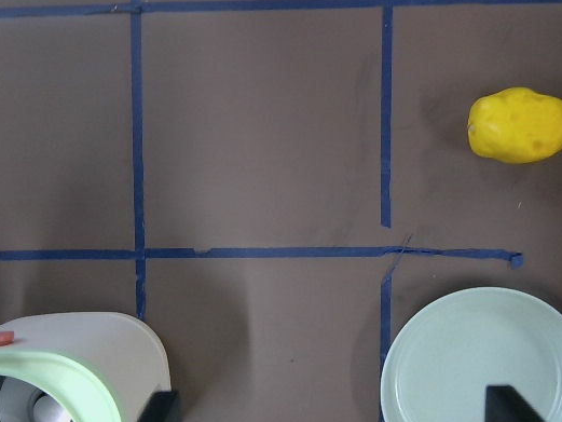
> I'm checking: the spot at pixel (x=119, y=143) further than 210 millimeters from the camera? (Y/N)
Y
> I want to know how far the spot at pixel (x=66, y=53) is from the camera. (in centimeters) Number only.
49.9
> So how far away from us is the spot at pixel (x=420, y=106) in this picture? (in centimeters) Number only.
48.0
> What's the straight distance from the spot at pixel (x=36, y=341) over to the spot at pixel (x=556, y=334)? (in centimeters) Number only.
46.1
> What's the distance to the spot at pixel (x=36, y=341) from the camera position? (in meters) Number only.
0.387
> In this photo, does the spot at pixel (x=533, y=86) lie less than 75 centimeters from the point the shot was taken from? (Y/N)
Y
